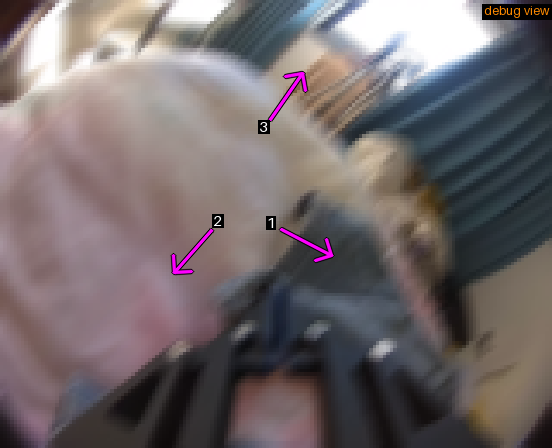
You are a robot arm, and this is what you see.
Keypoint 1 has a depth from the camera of 17 centimetres.
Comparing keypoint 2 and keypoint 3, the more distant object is keypoint 3.
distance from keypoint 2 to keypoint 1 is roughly 12 centimetres
